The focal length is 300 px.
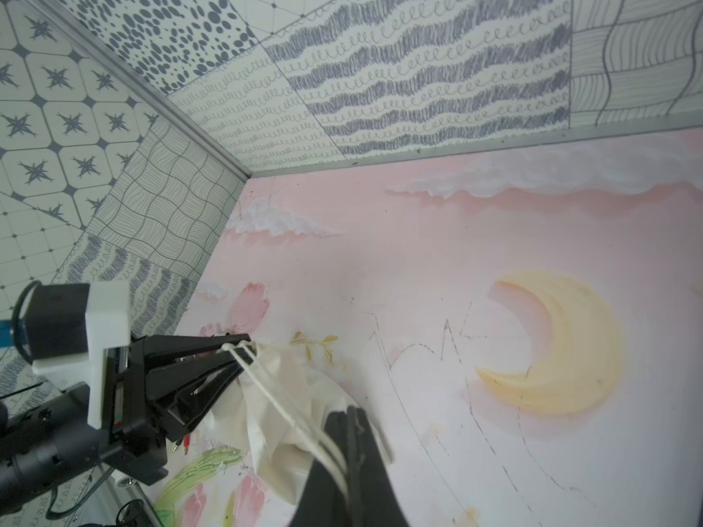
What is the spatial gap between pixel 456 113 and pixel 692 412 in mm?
424

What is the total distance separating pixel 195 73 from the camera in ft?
1.957

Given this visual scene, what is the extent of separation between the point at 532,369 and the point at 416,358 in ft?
0.435

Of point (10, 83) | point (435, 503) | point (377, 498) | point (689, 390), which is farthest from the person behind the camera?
point (10, 83)

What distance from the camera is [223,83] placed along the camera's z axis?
1.961 feet

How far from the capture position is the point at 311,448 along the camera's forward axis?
0.249 feet

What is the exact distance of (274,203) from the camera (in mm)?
749

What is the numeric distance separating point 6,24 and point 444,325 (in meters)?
0.906

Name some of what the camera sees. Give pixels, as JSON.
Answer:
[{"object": "cord", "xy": [272, 397]}]

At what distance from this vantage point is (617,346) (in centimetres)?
30.9

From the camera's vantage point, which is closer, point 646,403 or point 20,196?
point 646,403

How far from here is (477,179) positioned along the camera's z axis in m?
0.468

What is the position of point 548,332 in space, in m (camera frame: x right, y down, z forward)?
(0.221, 0.073, 0.343)

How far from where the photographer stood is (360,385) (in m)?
0.434

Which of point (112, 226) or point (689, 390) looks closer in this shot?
point (689, 390)

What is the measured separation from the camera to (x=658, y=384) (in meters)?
0.284

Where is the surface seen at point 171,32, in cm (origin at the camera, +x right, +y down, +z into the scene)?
(-32.8, -39.2, 51.9)

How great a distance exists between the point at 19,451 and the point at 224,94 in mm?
628
